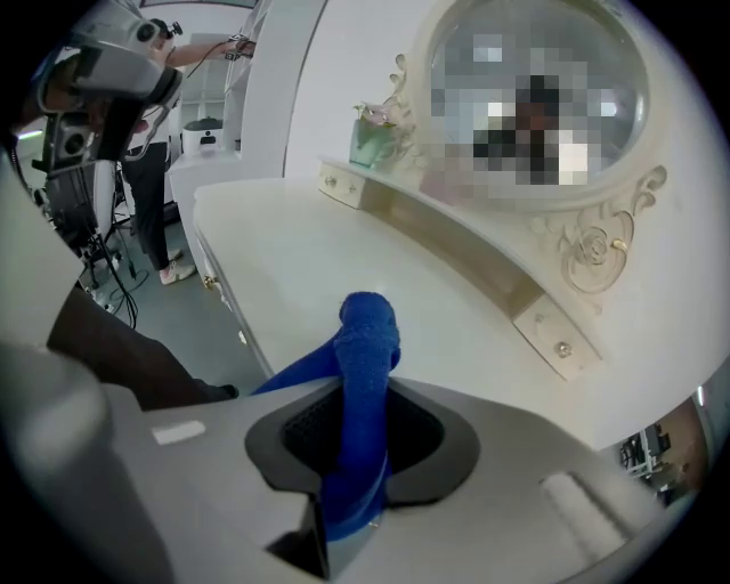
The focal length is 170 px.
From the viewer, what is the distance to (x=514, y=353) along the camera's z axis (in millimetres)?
192

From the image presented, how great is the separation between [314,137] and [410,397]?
91.1 cm

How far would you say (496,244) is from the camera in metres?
0.21

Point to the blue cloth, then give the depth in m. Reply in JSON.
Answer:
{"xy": [368, 324], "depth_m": 0.101}

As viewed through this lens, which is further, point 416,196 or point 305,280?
point 416,196

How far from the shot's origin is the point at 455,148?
0.764ft

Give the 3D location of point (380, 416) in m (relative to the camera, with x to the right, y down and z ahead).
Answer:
(0.008, 0.063, 0.076)

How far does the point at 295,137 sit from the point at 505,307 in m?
1.08

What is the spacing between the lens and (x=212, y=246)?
176 mm

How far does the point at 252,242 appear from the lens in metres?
0.20

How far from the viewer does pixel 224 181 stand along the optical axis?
0.65 meters

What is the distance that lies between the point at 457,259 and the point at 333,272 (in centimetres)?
27.7

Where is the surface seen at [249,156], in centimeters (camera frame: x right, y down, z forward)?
(-58.9, -68.6, 64.6)

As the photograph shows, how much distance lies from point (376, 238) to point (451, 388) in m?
0.25

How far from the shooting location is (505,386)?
152 millimetres

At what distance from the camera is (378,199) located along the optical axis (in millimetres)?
384

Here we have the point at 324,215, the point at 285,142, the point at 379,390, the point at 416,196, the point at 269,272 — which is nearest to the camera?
the point at 379,390

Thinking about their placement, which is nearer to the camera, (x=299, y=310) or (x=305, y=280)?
(x=299, y=310)
